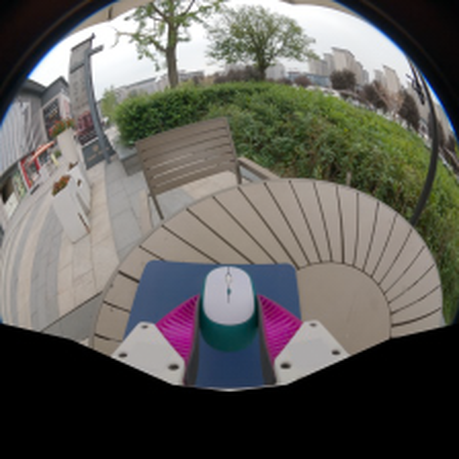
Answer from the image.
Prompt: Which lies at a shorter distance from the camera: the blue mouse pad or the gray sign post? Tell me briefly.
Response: That's the blue mouse pad.

